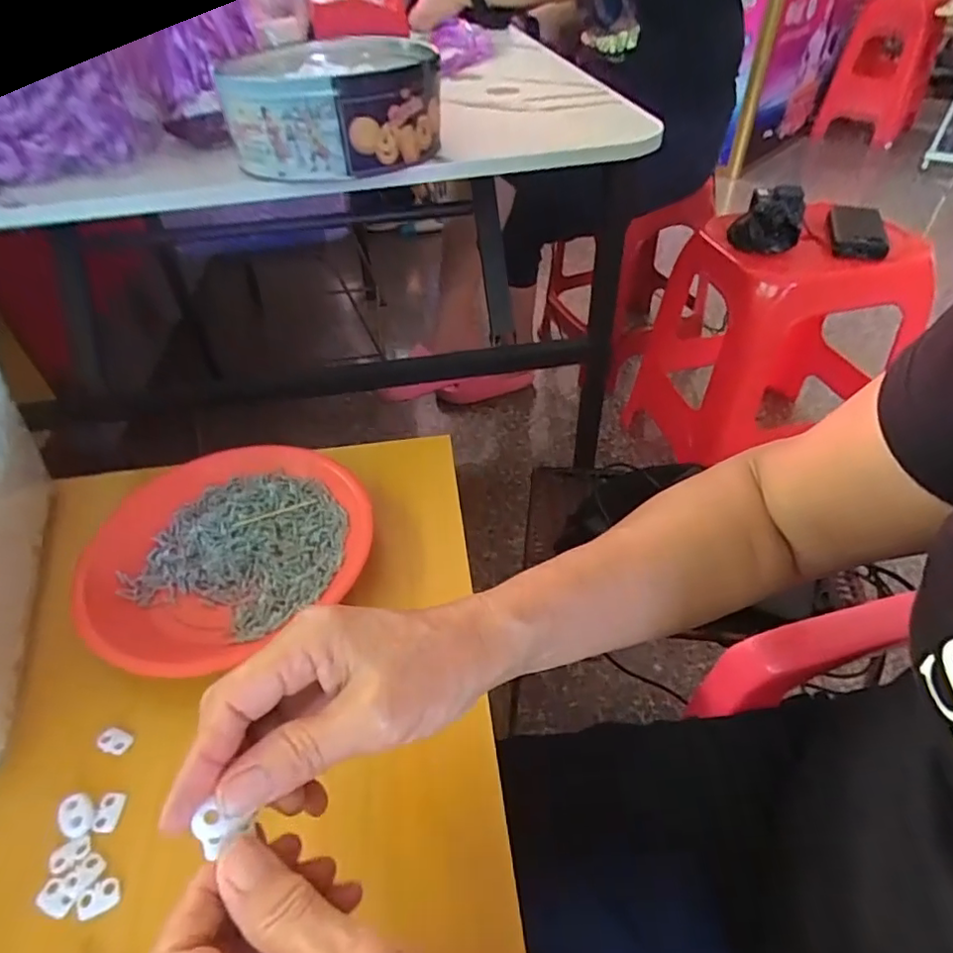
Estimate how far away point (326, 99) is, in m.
0.52
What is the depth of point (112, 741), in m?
0.34
